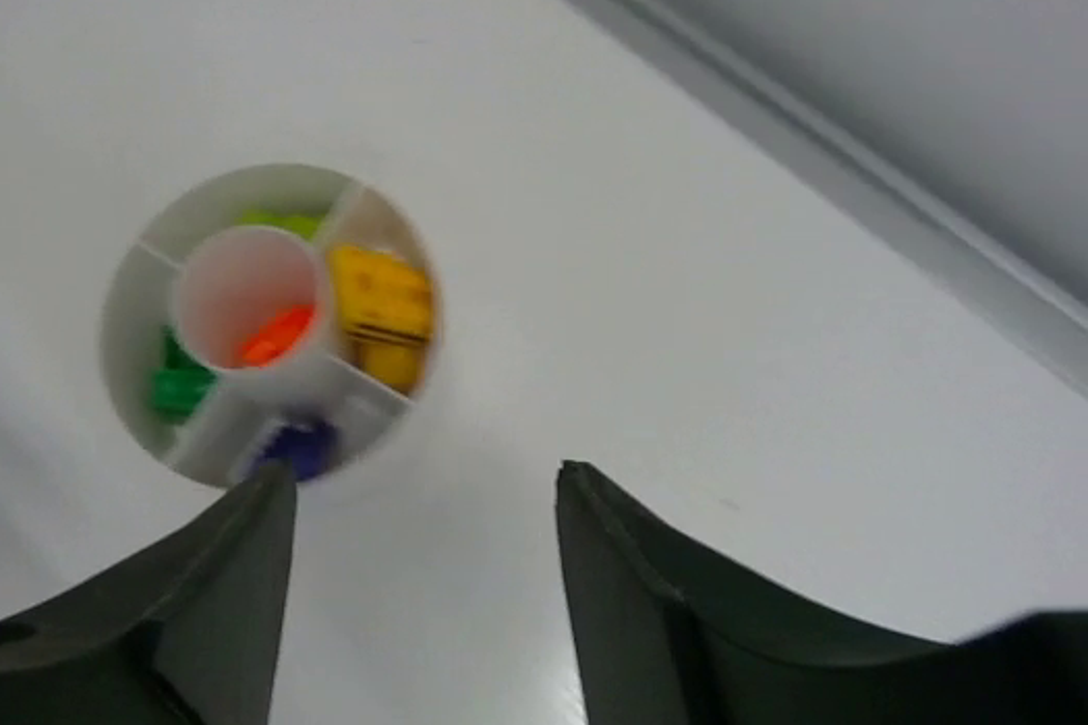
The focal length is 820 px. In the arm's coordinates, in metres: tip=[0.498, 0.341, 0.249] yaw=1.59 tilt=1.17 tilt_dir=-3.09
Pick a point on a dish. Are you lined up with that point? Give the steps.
Dish: at (131, 299)
Spot straight below the gripper: (475, 569)
Offset right in the picture ≈ -0.150 m
Offset up in the picture ≈ 0.116 m
Picture right, in the arm's axes = (cos(yaw), sin(yaw)) = (cos(1.59), sin(1.59)) = (-0.019, 1.000)
Picture up, in the arm's axes = (-sin(yaw), cos(yaw)) = (-1.000, -0.019)
Move = offset right * picture right + offset up * picture up = -0.150 * (-0.019, 1.000) + 0.116 * (-1.000, -0.019) = (-0.113, -0.152) m
New position = tip + move = (0.498, 0.341) + (-0.113, -0.152) = (0.385, 0.189) m
Distance to move = sqrt((-0.113)^2 + (-0.152)^2) = 0.189 m
Lined up (within 0.02 m)? 0.189 >= 0.02, so no
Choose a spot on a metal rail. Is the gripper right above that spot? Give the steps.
Metal rail: at (840, 164)
Spot straight below the gripper: (475, 569)
Offset right in the picture ≈ 0.205 m
Offset up in the picture ≈ 0.210 m
Picture right, in the arm's axes = (cos(yaw), sin(yaw)) = (cos(1.59), sin(1.59)) = (-0.019, 1.000)
Picture up, in the arm's axes = (-sin(yaw), cos(yaw)) = (-1.000, -0.019)
Move = offset right * picture right + offset up * picture up = 0.205 * (-0.019, 1.000) + 0.210 * (-1.000, -0.019) = (-0.214, 0.201) m
New position = tip + move = (0.498, 0.341) + (-0.214, 0.201) = (0.284, 0.542) m
Distance to move = sqrt((-0.214)^2 + 0.201^2) = 0.294 m
Lined up (within 0.02 m)? 0.294 >= 0.02, so no
